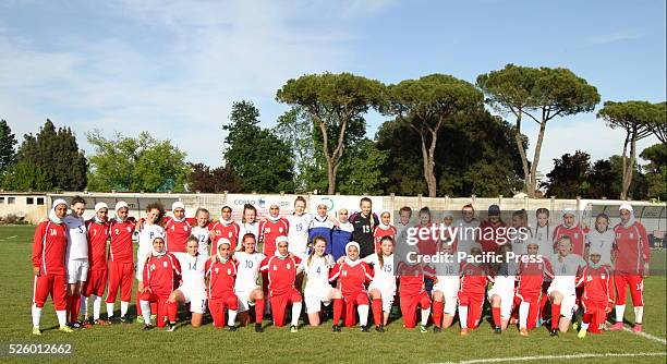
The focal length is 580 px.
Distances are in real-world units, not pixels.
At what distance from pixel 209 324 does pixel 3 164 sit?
68.2m

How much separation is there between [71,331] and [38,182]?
49973 mm

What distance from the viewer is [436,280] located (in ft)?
28.1

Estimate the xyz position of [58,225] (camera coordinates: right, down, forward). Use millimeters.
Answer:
(-3612, 565, 7668)

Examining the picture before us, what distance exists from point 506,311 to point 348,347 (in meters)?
2.54

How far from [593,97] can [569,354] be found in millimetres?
36101

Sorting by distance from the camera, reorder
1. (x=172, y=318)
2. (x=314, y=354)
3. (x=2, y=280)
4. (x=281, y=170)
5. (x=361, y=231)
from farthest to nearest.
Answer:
(x=281, y=170)
(x=2, y=280)
(x=361, y=231)
(x=172, y=318)
(x=314, y=354)

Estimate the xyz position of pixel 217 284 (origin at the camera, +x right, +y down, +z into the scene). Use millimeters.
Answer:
(-1635, 1450, 8227)

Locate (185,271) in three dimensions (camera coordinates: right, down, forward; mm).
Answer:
(-2119, 1290, 8383)

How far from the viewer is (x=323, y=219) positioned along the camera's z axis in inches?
368

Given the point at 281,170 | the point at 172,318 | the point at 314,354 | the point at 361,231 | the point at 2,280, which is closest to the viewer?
the point at 314,354

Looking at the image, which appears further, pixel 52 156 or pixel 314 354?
pixel 52 156

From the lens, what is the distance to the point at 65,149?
59531mm

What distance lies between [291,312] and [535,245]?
3.73m

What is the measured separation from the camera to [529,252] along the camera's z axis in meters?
8.34

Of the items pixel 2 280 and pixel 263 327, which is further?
pixel 2 280

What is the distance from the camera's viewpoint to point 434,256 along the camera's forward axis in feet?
28.3

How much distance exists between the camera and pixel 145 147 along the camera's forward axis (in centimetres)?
5238

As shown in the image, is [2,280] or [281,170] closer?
[2,280]

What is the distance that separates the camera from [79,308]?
809cm

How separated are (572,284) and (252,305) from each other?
462 centimetres

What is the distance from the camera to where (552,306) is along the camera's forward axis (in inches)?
323

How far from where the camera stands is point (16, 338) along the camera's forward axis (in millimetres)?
7309
